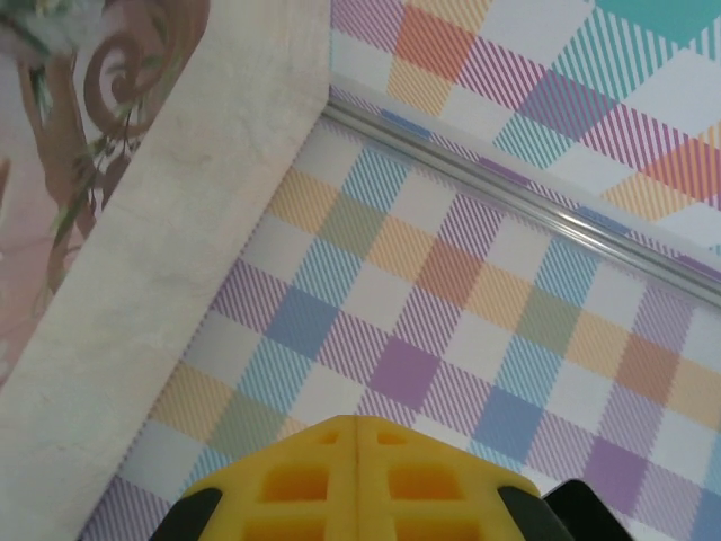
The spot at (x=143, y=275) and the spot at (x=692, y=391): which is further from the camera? spot at (x=692, y=391)
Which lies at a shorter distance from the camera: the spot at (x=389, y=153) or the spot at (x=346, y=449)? spot at (x=346, y=449)
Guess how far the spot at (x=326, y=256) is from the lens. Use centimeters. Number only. 71.2
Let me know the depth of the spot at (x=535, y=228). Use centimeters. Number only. 74.9
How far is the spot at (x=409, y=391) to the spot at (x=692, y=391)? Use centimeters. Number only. 46.7
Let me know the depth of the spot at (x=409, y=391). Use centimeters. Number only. 67.8
